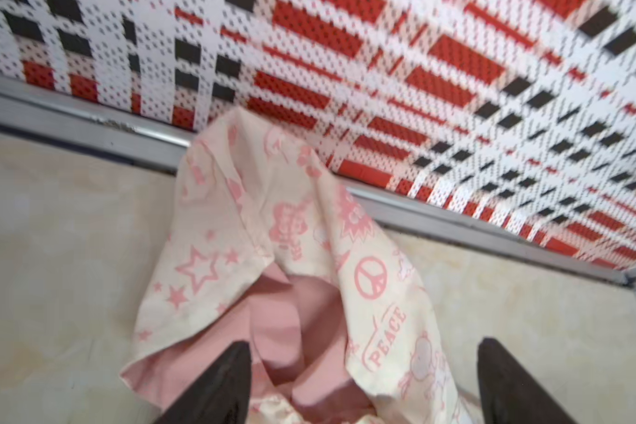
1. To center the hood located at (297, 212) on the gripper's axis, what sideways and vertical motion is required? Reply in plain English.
Move 0.053 m left and 0.053 m down.
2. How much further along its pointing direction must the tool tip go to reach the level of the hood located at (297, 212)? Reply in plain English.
About 0.158 m along the axis.
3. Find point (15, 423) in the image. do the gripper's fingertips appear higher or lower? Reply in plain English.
The gripper's fingertips are higher in the image.
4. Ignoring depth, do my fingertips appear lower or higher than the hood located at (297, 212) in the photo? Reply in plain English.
The fingertips are lower in the photo.
